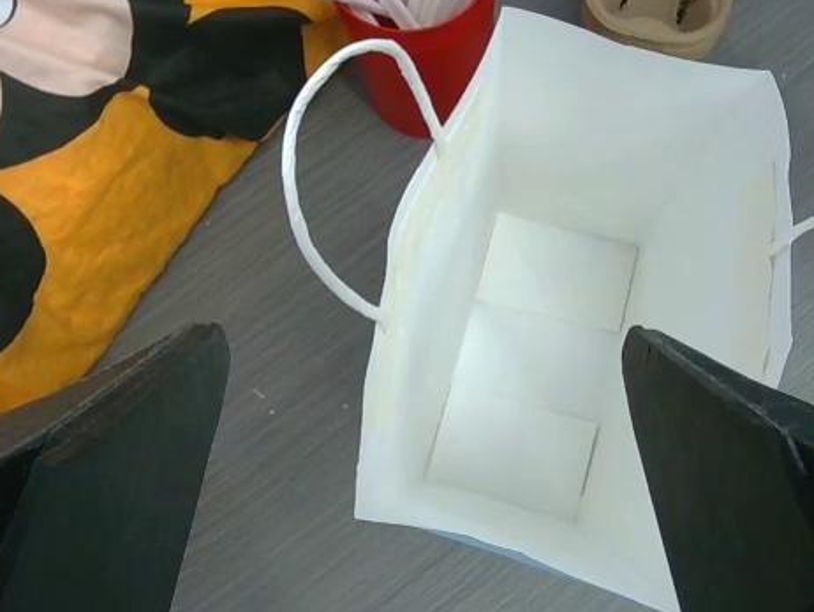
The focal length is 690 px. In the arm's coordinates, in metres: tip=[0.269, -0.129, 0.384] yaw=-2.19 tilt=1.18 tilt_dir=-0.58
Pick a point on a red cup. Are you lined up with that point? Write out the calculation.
Red cup: at (446, 52)
Spot straight below the gripper: (480, 427)
Error right in the picture ~ -0.012 m
Error up in the picture ~ 0.229 m
Picture right, in the arm's axes = (cos(yaw), sin(yaw)) = (cos(-2.19), sin(-2.19)) = (-0.580, -0.814)
Picture up, in the arm's axes = (-sin(yaw), cos(yaw)) = (0.814, -0.580)
Move = error right * picture right + error up * picture up = -0.012 * (-0.580, -0.814) + 0.229 * (0.814, -0.580) = (0.193, -0.123) m
Goal = tip + move = (0.269, -0.129) + (0.193, -0.123) = (0.462, -0.252) m
Distance to move = sqrt(0.193**2 + (-0.123)**2) = 0.229 m
Lined up (within 0.02 m)? 0.229 >= 0.02, so no
